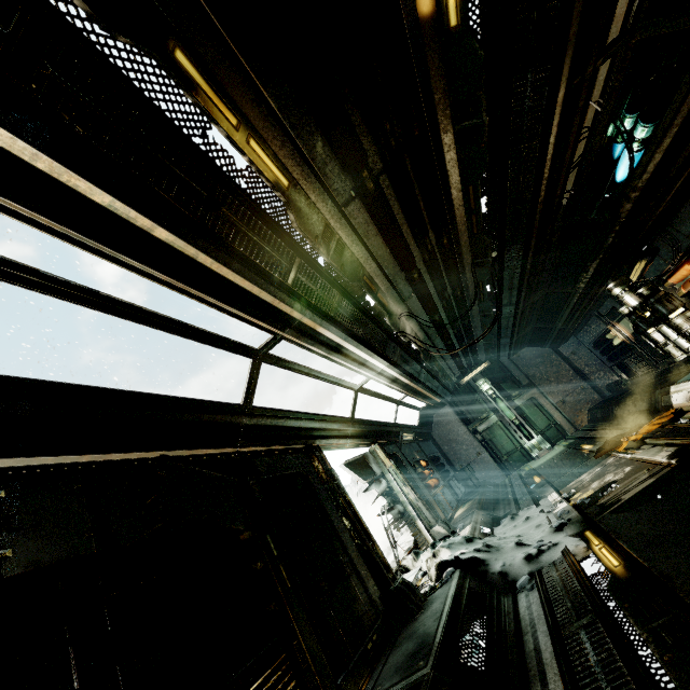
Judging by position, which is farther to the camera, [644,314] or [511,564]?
[644,314]

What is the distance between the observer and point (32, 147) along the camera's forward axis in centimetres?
181

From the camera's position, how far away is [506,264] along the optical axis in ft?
24.4

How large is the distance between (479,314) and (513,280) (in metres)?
2.44

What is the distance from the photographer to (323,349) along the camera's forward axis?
538cm

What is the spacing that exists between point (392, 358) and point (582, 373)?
12.0 metres

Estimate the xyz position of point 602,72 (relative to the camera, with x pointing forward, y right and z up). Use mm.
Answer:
(4812, 3587, 3797)

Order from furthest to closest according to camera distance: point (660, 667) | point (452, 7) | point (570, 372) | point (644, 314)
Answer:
point (570, 372), point (644, 314), point (452, 7), point (660, 667)

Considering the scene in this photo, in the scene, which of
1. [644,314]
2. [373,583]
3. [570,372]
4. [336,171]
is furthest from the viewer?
[570,372]

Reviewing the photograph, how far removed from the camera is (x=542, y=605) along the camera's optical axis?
374 cm

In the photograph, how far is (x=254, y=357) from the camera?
175 inches

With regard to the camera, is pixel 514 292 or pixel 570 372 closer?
pixel 514 292

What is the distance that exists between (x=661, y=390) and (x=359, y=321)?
25.8 ft

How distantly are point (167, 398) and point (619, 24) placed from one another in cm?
682

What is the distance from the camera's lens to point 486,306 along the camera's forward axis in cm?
992

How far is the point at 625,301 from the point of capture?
7.48 meters

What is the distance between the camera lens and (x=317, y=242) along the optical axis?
4133mm

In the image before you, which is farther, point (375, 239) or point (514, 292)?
point (514, 292)

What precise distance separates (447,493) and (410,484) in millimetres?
4891

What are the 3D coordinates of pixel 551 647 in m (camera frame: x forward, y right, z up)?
(3.09, 1.85, -2.71)

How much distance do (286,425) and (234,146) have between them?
147 inches

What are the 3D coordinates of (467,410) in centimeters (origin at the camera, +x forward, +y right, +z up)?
(1670, 592, -316)

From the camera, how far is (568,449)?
39.4ft
